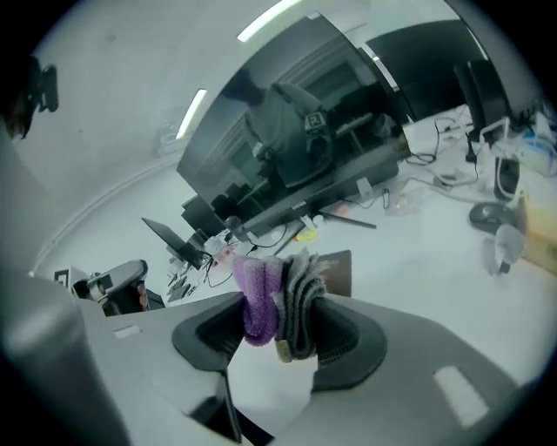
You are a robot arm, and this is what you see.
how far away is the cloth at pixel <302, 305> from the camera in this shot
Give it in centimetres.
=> The cloth at pixel <302, 305> sits about 8.9 centimetres away.
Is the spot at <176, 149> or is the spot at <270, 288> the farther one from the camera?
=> Farther: the spot at <176, 149>
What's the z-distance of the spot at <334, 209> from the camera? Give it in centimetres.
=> The camera is 40.3 centimetres from the spot at <334, 209>.
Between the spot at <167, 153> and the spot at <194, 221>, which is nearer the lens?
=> I'd say the spot at <194, 221>.
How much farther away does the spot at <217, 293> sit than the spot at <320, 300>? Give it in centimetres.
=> Estimated 41.6 centimetres.
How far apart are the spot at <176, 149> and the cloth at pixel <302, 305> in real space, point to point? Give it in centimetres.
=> Around 412.7 centimetres, point to point.
